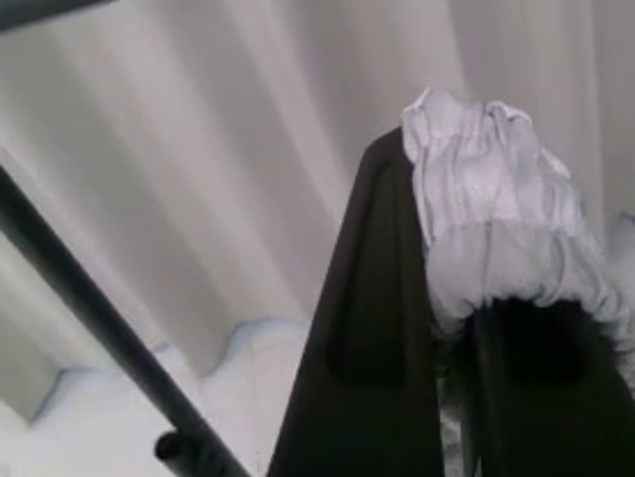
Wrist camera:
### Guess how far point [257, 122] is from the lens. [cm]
I'd estimate 116.0 cm.

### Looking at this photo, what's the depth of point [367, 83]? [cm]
Approximately 112.2 cm.

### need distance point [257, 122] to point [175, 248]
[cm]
roughly 32.9 cm

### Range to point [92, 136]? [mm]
1152 mm from the camera.

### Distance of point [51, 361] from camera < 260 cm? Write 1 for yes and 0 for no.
1

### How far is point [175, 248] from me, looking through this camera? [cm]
136.5 cm, roughly.

